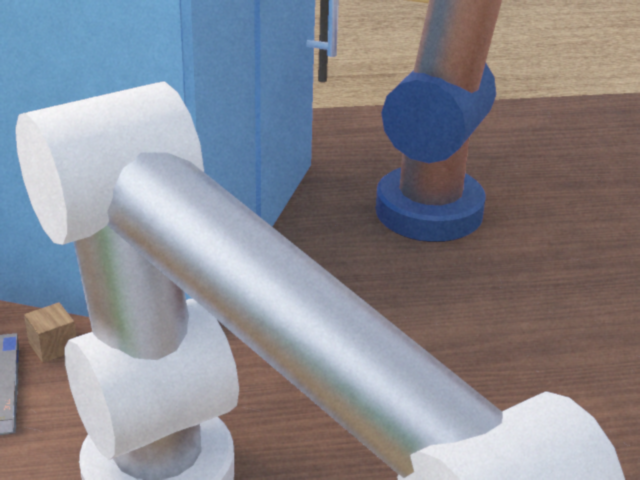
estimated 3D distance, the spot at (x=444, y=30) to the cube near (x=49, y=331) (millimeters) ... 491
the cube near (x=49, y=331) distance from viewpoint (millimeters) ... 977
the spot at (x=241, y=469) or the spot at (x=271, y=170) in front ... spot at (x=241, y=469)
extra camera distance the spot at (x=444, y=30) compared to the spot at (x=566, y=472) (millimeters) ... 453
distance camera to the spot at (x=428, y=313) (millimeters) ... 1072
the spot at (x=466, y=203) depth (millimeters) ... 1188
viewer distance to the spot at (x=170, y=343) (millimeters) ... 773
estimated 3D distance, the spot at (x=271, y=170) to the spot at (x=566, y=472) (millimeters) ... 611
